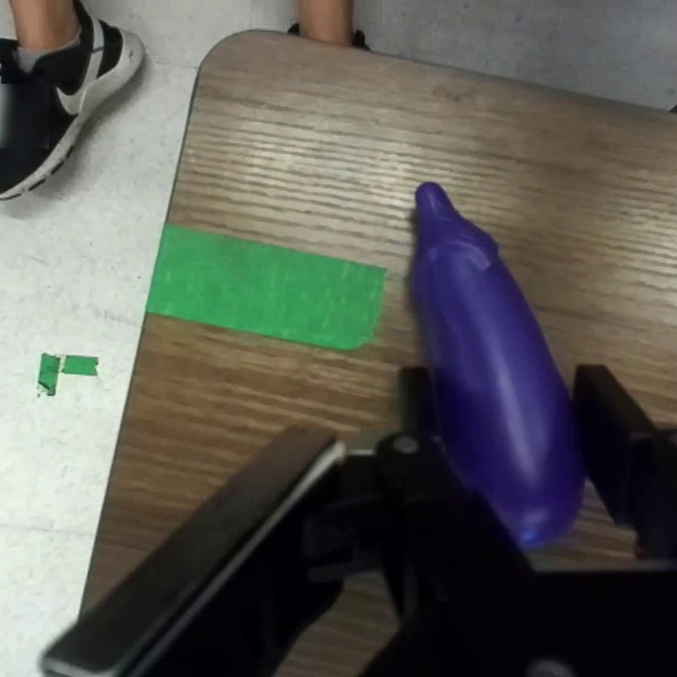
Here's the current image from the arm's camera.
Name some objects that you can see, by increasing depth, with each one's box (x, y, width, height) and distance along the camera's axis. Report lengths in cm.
1. green tape: [147, 225, 239, 125], 19.0 cm
2. green tape: [38, 354, 23, 42], 86.6 cm
3. green tape: [61, 355, 38, 21], 86.8 cm

